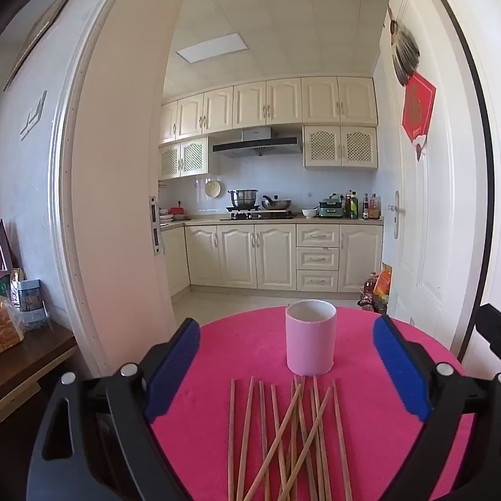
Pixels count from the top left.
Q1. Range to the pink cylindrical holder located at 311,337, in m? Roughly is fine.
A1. around 0.34 m

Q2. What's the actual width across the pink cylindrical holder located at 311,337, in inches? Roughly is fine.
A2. around 3 in

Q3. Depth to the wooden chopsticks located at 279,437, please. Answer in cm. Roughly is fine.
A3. around 23 cm

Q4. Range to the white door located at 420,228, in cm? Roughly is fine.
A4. around 84 cm

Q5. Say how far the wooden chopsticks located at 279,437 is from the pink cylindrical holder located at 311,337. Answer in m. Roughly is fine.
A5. around 0.16 m

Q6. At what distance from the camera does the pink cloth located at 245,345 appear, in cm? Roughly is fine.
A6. around 45 cm

